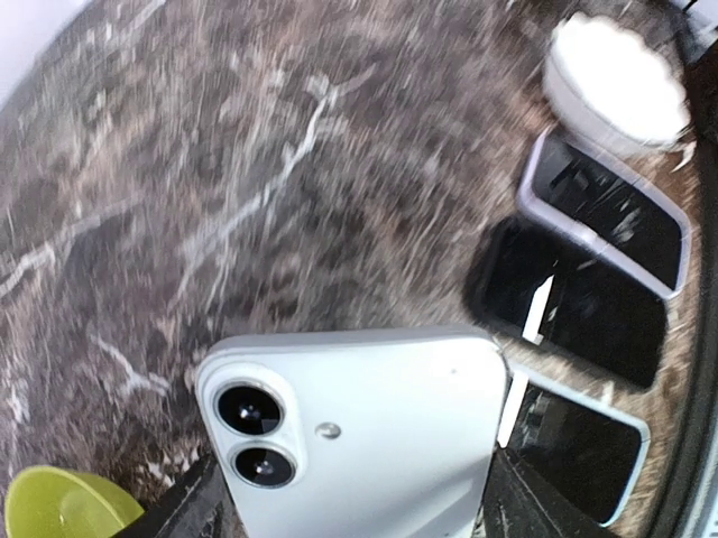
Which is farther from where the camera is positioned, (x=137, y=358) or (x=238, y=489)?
(x=137, y=358)

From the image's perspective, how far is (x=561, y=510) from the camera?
0.057 meters

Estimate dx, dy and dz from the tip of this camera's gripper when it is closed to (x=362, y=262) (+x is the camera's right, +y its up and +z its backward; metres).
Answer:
(0.006, 0.058, -0.138)

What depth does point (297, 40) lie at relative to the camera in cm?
28.1

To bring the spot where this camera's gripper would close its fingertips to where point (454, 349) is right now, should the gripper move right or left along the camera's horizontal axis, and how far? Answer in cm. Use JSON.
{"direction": "right", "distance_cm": 2.0}

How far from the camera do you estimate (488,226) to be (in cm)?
23.6

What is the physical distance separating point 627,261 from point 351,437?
24.2 centimetres

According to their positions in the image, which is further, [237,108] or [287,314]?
[237,108]

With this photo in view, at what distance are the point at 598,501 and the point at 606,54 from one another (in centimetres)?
35.4

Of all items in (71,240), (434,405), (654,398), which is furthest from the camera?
(71,240)

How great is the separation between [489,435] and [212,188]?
0.225 metres

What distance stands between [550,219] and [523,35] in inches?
7.82

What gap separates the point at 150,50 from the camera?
0.933ft

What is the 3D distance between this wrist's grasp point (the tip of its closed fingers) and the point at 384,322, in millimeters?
132

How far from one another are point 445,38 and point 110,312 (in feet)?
1.105

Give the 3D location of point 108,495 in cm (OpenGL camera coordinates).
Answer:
(-12.8, -12.0, -15.2)

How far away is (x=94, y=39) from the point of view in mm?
295

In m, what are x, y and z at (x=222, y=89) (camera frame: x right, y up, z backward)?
(-0.099, 0.142, -0.267)

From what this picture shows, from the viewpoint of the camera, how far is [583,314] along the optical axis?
0.213 m

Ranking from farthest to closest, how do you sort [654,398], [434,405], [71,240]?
[71,240] → [654,398] → [434,405]

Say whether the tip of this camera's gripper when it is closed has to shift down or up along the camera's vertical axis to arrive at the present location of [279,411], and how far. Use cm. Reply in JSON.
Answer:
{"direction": "up", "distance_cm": 2.4}

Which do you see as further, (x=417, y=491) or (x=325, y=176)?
(x=325, y=176)

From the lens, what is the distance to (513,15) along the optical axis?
0.971ft

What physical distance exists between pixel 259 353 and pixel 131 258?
20.2cm

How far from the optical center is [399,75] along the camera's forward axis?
0.269 m

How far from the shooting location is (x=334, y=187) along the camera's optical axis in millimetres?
244

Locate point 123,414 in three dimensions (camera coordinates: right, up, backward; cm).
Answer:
(-14.4, -9.2, -20.5)
